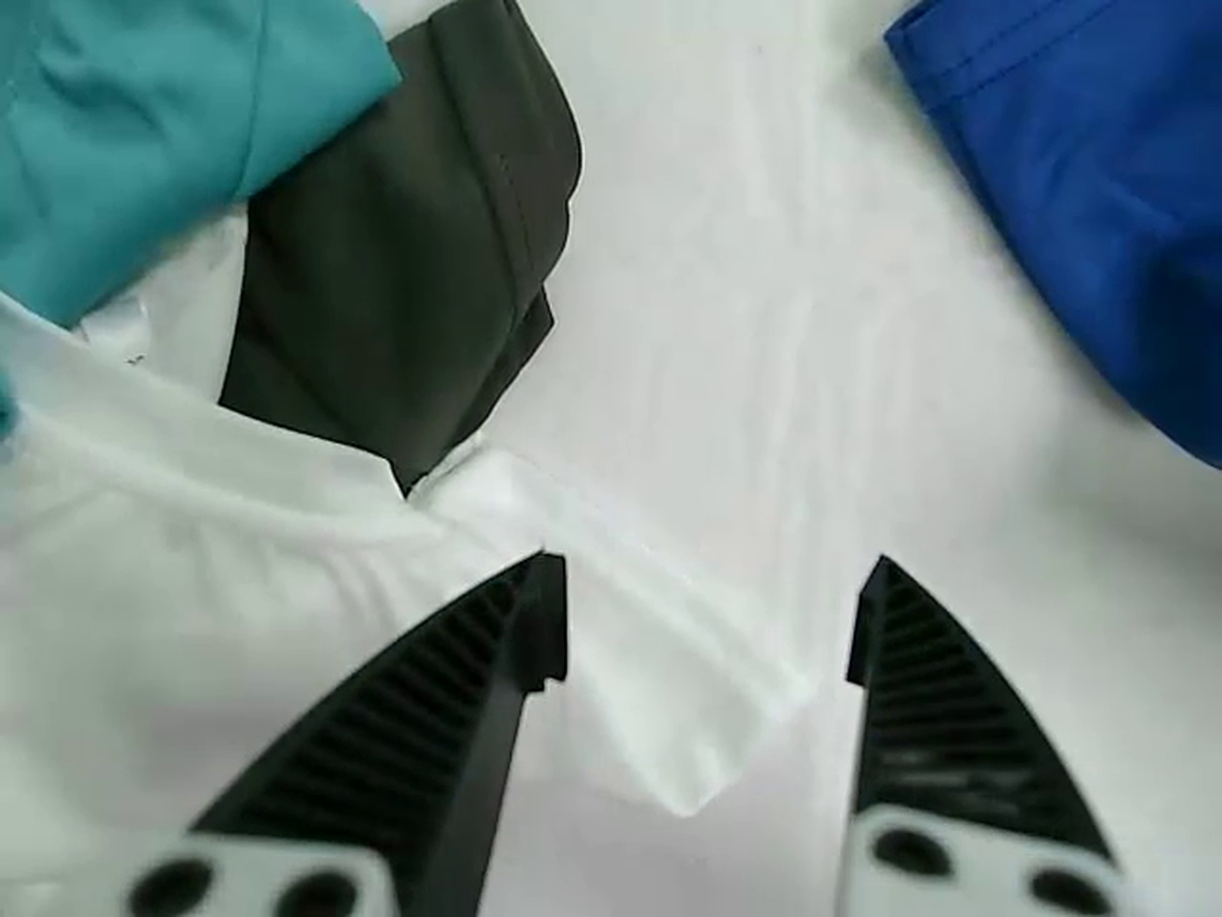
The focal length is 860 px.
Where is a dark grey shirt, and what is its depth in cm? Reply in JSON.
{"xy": [400, 247], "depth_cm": 18.4}
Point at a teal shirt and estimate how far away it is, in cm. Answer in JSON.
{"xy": [153, 115], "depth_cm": 16.7}
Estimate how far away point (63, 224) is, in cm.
17.0
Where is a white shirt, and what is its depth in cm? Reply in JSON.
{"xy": [228, 610], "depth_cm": 21.0}
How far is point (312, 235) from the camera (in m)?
0.184
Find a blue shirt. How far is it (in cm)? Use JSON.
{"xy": [1091, 193], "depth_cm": 18.7}
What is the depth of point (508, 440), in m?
0.227
